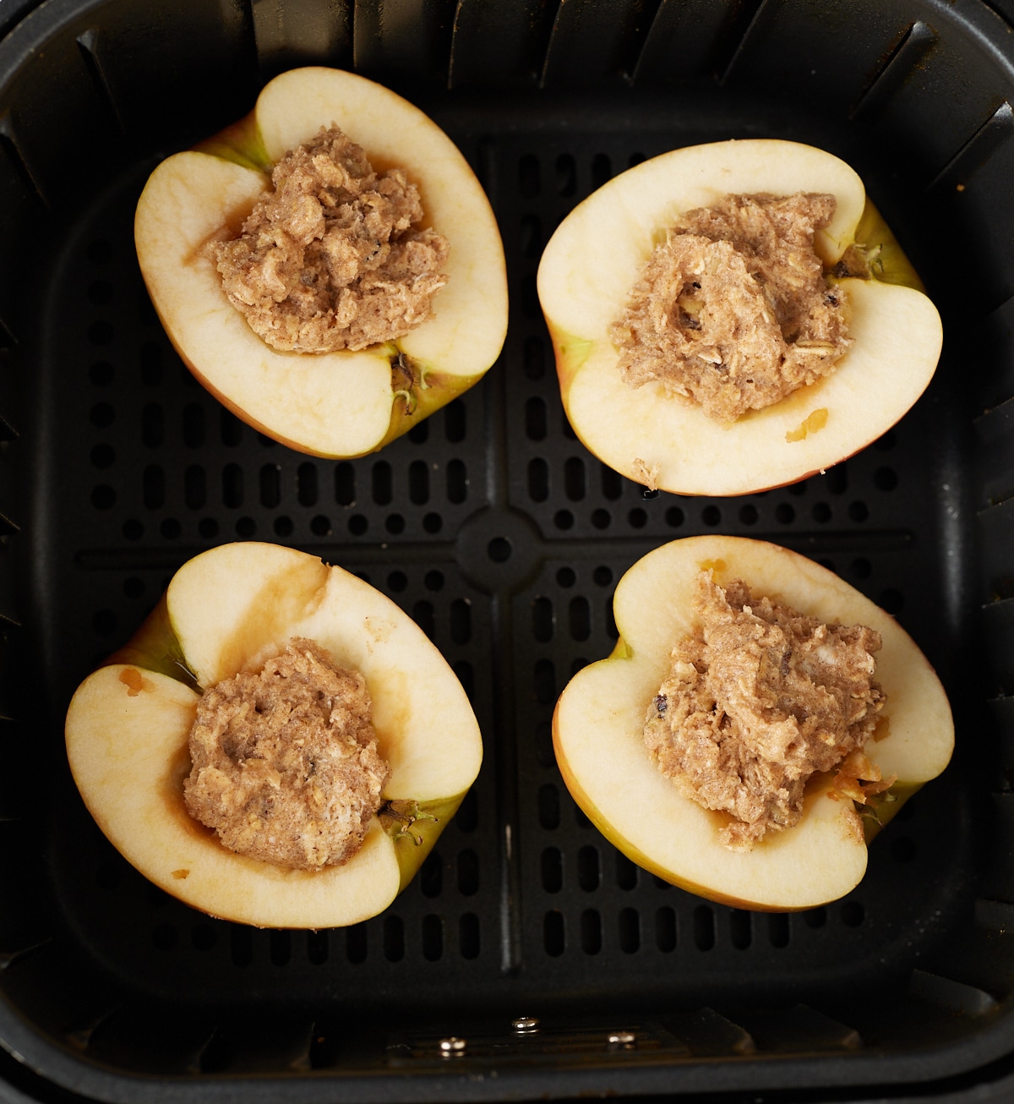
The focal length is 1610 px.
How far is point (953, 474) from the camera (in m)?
0.346
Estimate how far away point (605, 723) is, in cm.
30.9
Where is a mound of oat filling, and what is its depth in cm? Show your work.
Location: (764, 709)
Endpoints: (742, 850), (779, 603)
Apparent span = √((779 − 742)² + (850 − 603)²) = 250 px
True span ≈ 4.7 cm
Depth = focal length × true span ÷ apparent span = 1610 × 4.7 ÷ 250 = 30.3 cm
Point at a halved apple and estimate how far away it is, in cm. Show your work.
Location: (226, 642)
Endpoints: (69, 713), (480, 755)
Apparent span = √((480 − 69)² + (755 − 713)²) = 413 px
True span ≈ 7.9 cm
Depth = focal length × true span ÷ apparent span = 1610 × 7.9 ÷ 413 = 30.8 cm
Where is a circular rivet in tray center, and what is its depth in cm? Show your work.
Location: (498, 548)
Endpoints: (455, 545), (541, 550)
Apparent span = √((541 − 455)² + (550 − 545)²) = 86 px
True span ≈ 1.8 cm
Depth = focal length × true span ÷ apparent span = 1610 × 1.8 ÷ 86 = 33.7 cm
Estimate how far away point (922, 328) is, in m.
0.318
